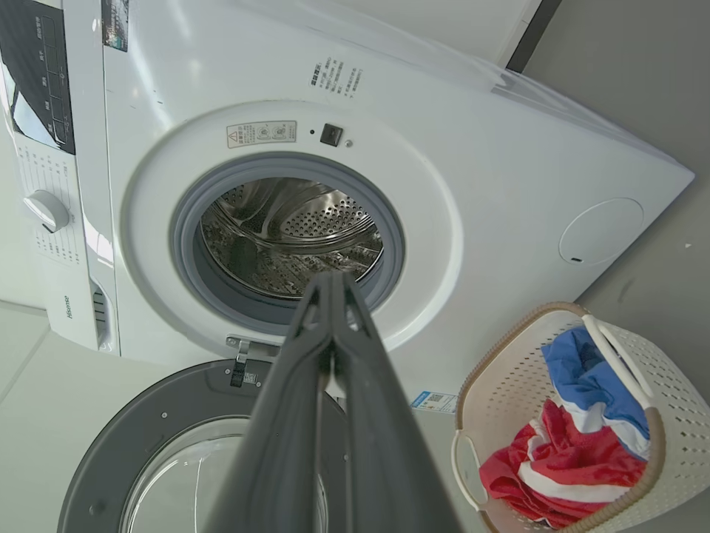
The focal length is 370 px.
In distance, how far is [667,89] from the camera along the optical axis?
57.4cm

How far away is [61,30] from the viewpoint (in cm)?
32.0

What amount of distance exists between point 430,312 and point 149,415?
47.7cm

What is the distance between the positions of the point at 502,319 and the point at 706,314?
250mm

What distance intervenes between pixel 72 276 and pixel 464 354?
26.21 inches

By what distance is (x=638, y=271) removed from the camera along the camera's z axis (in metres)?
0.56

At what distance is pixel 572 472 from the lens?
17.24 inches

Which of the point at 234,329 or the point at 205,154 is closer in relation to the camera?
the point at 205,154

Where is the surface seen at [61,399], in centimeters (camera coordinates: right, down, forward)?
(-142.3, 64.7, 163.6)

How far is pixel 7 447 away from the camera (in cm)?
147.1

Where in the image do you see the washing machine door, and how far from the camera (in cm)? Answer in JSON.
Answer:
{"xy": [151, 443], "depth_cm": 53.6}

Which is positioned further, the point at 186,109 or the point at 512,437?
the point at 512,437

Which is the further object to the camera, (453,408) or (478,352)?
(453,408)

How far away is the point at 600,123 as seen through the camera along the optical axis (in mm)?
499

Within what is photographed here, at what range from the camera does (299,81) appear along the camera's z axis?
36.3cm

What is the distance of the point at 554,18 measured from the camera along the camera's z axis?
0.86 meters

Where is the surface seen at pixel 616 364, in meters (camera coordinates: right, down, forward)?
(0.260, 0.098, 0.379)

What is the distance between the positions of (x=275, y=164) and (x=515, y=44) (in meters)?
0.78
